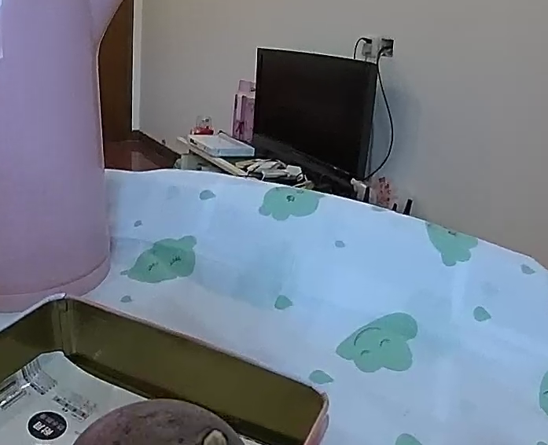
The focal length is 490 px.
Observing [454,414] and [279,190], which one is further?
[279,190]

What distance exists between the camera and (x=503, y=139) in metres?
1.374

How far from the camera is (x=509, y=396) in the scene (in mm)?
281

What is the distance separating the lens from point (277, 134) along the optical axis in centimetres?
217.7

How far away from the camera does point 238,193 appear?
0.404 meters

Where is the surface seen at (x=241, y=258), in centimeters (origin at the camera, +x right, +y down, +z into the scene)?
(-2.5, 2.7, 36.9)

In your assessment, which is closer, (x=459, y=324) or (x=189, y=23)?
(x=459, y=324)

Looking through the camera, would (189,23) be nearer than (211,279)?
No

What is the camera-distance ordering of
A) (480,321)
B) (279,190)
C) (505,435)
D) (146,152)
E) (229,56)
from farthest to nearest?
(146,152)
(229,56)
(279,190)
(480,321)
(505,435)

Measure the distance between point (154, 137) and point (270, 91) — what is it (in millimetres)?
1973

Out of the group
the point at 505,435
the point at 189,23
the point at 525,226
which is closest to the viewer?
the point at 505,435

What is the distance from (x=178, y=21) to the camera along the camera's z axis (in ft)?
10.909

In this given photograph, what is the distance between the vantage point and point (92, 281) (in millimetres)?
330

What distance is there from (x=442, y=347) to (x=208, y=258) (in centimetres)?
18.7

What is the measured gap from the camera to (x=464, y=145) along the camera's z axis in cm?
150.9

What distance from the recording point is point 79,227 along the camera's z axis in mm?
311

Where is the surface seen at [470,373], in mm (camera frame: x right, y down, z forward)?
(137, 91, 297)

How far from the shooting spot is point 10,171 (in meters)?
0.268

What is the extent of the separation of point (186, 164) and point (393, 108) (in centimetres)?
118.5

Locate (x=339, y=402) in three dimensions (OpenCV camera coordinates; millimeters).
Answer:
(39, 97, 254)

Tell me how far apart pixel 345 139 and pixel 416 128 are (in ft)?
0.913

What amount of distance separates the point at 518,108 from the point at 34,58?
140.8 cm

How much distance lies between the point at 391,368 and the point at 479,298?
0.320ft
